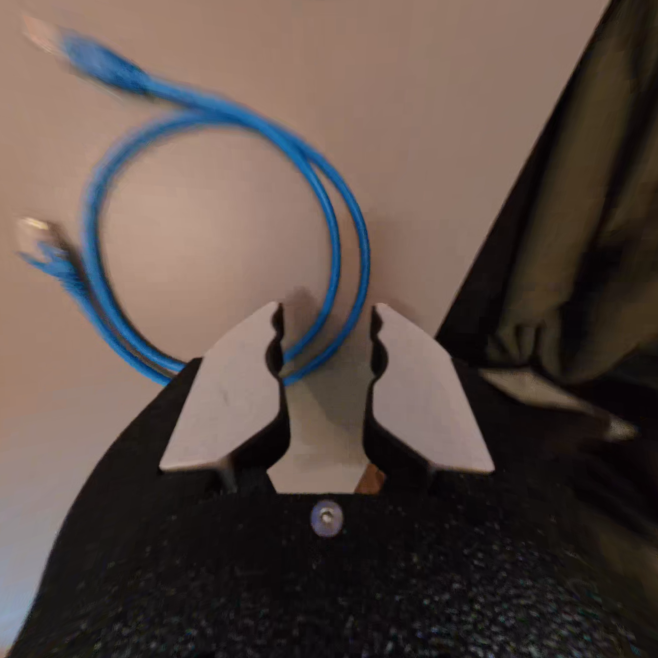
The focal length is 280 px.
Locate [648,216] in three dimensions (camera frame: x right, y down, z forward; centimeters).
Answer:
(20.9, -7.4, 18.0)

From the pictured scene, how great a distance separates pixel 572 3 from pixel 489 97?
0.066 metres

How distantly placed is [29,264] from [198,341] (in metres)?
0.094

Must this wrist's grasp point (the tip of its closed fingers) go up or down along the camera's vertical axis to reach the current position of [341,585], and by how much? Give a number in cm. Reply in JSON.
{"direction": "down", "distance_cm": 4.9}

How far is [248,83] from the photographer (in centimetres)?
14.4

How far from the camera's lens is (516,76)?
6.64 inches

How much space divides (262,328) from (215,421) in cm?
4.3

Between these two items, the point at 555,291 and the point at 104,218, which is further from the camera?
the point at 555,291

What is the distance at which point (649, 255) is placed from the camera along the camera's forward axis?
18.2cm

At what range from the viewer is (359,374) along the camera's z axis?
0.698 feet

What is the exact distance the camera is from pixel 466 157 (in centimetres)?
17.8

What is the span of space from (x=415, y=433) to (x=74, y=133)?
203 millimetres

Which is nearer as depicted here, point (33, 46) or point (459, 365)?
point (459, 365)

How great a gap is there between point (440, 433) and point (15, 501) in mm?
286

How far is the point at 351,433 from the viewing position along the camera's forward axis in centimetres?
22.8

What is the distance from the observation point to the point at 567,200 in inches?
7.94

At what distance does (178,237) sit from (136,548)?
0.156 m

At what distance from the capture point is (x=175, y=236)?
0.526 ft

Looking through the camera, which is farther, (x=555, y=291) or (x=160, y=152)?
(x=555, y=291)

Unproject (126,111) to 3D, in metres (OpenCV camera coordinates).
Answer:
(-0.101, -0.109, 0.138)

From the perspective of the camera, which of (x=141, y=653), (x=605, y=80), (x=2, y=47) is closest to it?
(x=141, y=653)

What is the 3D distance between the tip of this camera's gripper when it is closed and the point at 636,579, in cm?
26.9

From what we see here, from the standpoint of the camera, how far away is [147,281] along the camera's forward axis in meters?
0.165

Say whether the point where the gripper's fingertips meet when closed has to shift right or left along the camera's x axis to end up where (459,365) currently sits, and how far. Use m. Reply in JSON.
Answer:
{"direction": "right", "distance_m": 0.042}

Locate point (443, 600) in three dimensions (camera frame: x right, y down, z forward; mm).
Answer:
(17, 40, 40)

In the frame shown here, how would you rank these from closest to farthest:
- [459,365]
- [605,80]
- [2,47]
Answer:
1. [459,365]
2. [2,47]
3. [605,80]

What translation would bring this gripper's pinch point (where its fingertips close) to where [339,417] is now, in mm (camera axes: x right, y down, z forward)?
(9, 82, 78)
